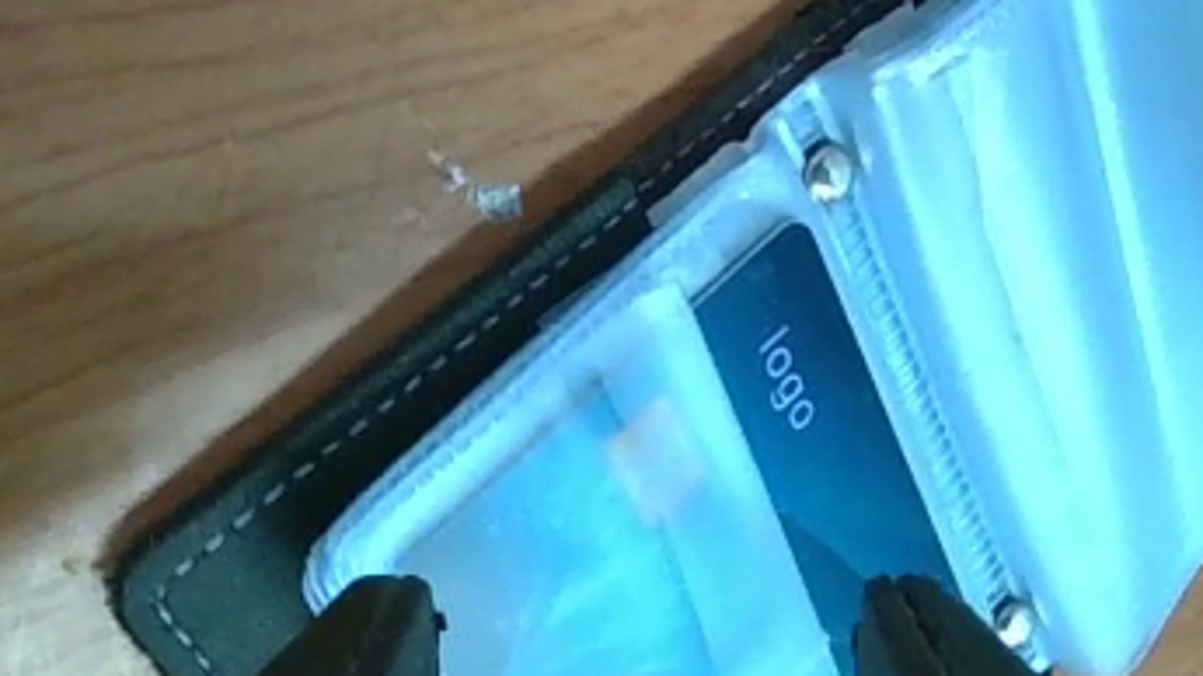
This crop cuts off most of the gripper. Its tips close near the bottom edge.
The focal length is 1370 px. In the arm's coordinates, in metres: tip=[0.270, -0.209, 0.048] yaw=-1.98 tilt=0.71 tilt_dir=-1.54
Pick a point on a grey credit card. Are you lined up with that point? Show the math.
Grey credit card: at (779, 332)
Going straight down, the gripper lands at: (413, 508)
Gap right in the image ≈ 0.042 m
Gap up in the image ≈ 0.009 m
Image right, in the arm's axes = (cos(yaw), sin(yaw)) = (cos(-1.98), sin(-1.98)) = (-0.398, -0.917)
Image up, in the arm's axes = (-sin(yaw), cos(yaw)) = (0.917, -0.398)
Move = gap right × image right + gap up × image up = 0.042 × (-0.398, -0.917) + 0.009 × (0.917, -0.398) = (-0.008, -0.042) m
Target = tip + move = (0.270, -0.209) + (-0.008, -0.042) = (0.262, -0.251) m
Distance to move = √((-0.008)² + (-0.042)²) = 0.043 m
Lined up (within 0.02 m)? 0.043 ≥ 0.02, so no
